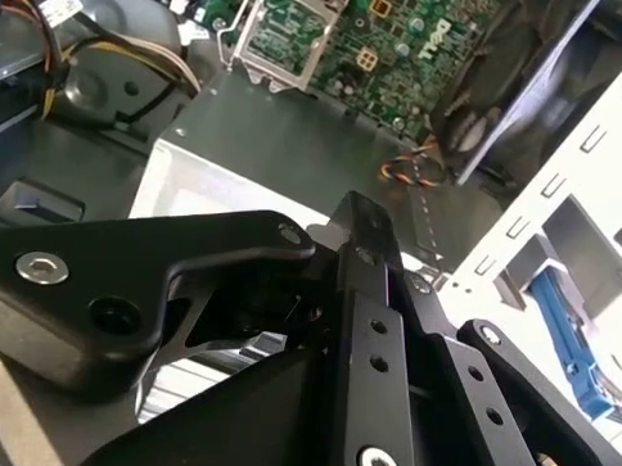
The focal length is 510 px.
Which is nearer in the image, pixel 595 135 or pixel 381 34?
pixel 595 135

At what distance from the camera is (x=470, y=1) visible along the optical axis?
0.303 m

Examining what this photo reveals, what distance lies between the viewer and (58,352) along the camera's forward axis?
0.066 metres

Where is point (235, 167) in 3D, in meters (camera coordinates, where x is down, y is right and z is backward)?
(-0.029, -0.032, -0.224)

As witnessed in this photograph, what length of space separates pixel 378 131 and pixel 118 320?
0.301m

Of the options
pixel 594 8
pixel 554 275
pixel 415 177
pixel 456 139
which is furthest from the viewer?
pixel 554 275

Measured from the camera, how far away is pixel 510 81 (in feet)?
0.694

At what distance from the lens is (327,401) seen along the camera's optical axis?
0.241 feet

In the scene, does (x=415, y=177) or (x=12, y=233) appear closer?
(x=12, y=233)

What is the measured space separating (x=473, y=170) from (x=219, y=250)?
6.04 inches

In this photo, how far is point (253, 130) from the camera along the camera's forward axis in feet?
0.861

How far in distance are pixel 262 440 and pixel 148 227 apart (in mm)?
44

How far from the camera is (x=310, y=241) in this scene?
4.46 inches

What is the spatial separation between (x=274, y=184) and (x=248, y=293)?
126 millimetres

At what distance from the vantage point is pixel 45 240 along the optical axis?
0.257 feet

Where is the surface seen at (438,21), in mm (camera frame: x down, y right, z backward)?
(-132, 79, -311)

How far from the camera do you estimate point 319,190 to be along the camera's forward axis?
0.244m

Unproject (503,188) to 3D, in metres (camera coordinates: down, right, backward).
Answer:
(-0.019, 0.083, -0.214)

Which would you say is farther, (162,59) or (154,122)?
(154,122)

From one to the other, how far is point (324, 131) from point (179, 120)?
102 millimetres

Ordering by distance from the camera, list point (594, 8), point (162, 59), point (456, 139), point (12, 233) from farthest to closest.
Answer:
point (162, 59) → point (456, 139) → point (594, 8) → point (12, 233)

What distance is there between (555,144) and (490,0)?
156 millimetres

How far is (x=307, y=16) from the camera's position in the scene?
31.5cm
